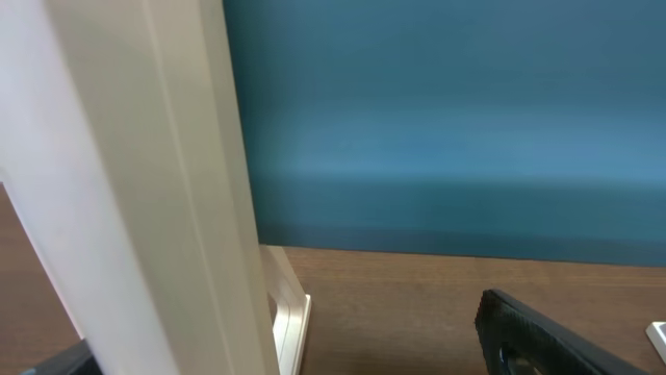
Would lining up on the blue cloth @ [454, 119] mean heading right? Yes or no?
Yes
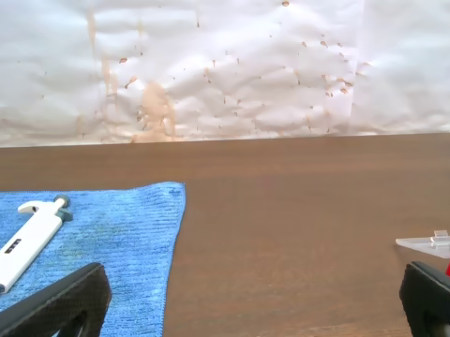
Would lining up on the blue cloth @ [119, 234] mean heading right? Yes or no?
No
